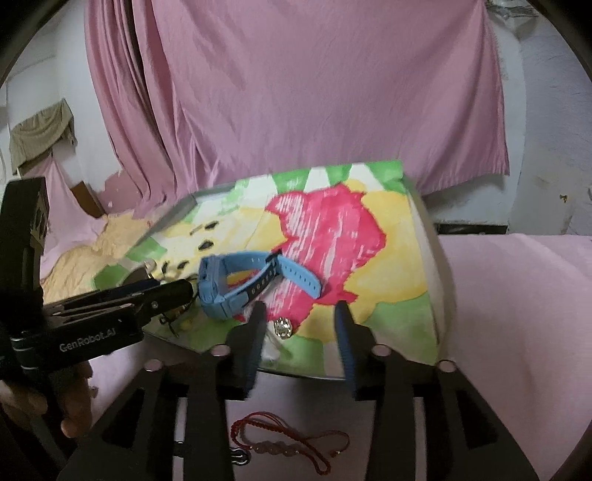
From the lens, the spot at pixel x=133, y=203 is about 1546 millimeters away.
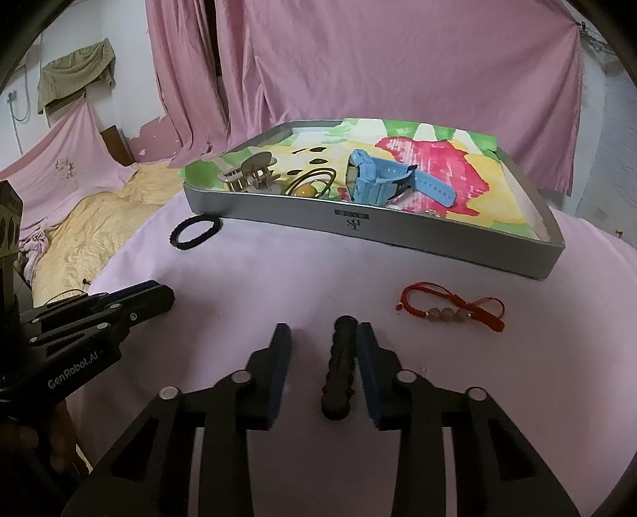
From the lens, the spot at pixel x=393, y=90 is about 690 millimeters away.
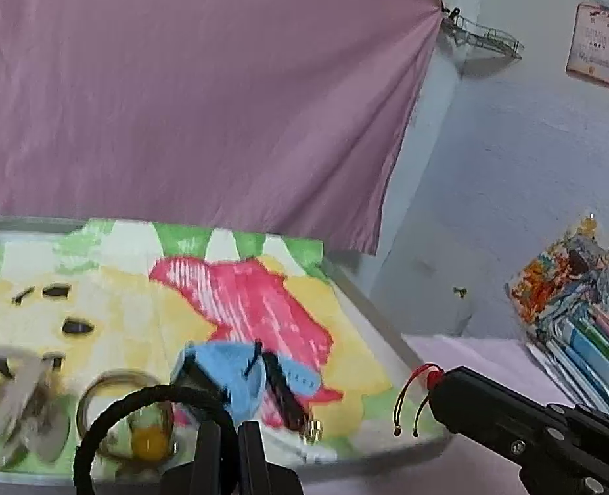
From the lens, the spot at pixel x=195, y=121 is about 908 millimeters away.
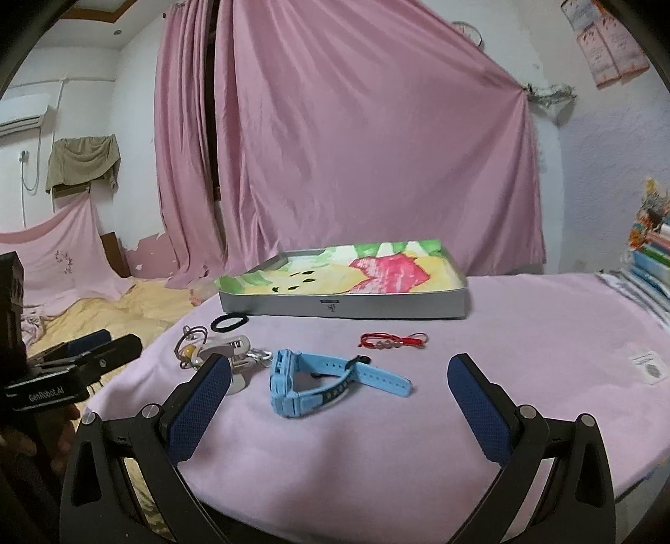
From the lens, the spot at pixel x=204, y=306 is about 398 millimeters away.
